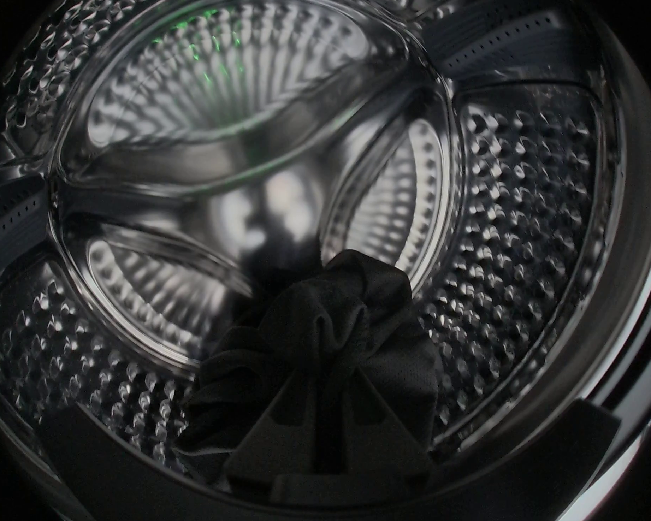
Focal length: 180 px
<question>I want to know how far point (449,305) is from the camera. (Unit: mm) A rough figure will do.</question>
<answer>239 millimetres</answer>
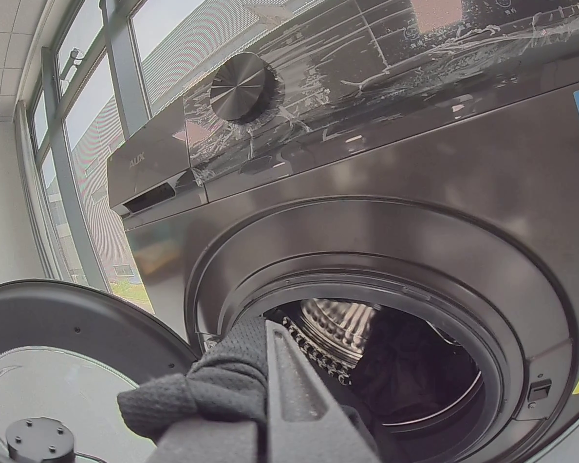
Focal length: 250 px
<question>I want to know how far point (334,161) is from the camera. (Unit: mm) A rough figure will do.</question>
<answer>178 millimetres</answer>
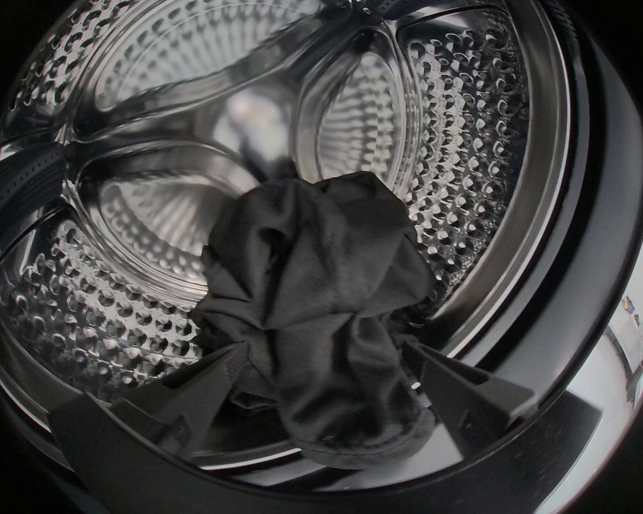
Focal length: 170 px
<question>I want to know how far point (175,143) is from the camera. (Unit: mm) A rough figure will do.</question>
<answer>119 millimetres</answer>
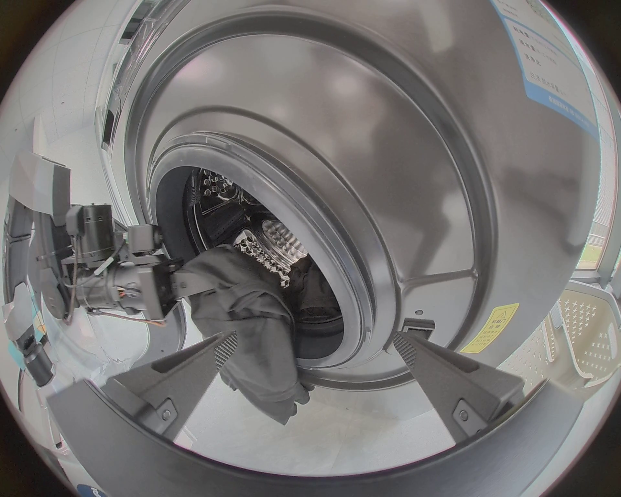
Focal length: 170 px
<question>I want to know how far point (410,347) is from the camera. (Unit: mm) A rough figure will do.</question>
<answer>76 millimetres</answer>
